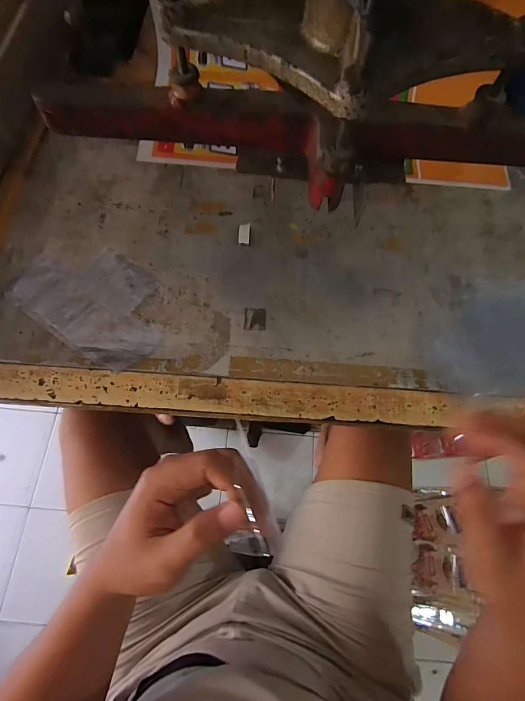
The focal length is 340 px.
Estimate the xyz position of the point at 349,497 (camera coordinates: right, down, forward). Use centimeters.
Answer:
(11.9, 20.0, 46.7)

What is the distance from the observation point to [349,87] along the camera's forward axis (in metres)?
0.199

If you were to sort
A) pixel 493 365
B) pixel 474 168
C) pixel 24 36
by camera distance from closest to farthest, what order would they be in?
pixel 493 365
pixel 24 36
pixel 474 168

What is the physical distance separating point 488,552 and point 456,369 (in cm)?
17.4

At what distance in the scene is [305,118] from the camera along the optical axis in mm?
283

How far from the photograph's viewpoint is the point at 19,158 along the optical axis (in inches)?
15.95

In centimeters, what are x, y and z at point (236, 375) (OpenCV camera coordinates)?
(-2.6, 2.5, 33.7)

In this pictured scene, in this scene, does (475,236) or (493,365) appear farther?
(475,236)

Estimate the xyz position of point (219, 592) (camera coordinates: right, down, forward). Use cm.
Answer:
(-5.7, 31.9, 44.8)

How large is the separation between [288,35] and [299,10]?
0.047 ft

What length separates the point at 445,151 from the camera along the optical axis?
11.64 inches

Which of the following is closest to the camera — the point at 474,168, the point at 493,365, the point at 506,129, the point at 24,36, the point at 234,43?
the point at 234,43

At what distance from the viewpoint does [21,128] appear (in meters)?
0.406

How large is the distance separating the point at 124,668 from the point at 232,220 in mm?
544

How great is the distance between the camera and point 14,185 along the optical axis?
397 millimetres

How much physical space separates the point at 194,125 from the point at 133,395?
0.819 feet

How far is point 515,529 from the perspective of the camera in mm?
212

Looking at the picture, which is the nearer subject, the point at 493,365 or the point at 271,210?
the point at 493,365

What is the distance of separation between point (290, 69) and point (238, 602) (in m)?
0.535

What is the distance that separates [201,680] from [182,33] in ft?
1.721

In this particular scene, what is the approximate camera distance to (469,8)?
0.216m

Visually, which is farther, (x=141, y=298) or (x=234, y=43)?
(x=141, y=298)

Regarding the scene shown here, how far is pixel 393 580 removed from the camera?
44.8 centimetres
